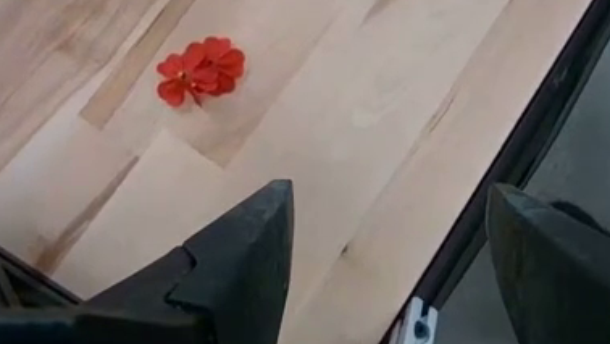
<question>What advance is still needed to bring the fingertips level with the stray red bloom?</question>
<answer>204 mm ahead.</answer>
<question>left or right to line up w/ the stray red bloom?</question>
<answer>From what I can see, left.</answer>
